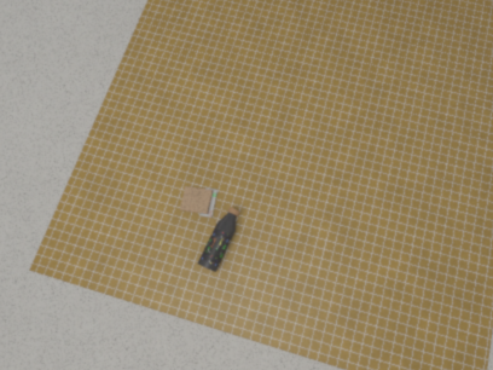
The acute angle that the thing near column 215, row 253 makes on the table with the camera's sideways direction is 65 degrees.
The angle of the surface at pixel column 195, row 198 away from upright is 79 degrees.
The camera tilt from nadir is 14 degrees.
